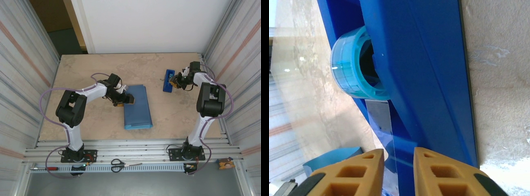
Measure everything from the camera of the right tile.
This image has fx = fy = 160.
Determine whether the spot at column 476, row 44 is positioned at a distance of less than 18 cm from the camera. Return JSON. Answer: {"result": true}
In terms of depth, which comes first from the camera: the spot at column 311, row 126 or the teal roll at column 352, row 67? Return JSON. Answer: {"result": "teal roll at column 352, row 67"}
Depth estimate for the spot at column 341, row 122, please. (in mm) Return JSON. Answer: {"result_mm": 298}
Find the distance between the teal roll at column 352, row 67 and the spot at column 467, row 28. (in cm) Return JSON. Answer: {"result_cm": 8.0}
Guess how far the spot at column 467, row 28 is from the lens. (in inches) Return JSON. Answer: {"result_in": 4.1}
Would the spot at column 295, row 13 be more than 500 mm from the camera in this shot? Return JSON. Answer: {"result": false}
